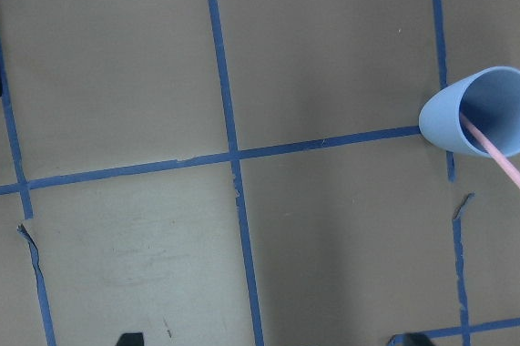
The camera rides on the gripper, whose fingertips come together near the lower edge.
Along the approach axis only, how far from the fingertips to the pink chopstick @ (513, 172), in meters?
approx. 0.199m

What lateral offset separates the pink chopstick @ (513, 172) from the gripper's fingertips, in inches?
right by 8.6in

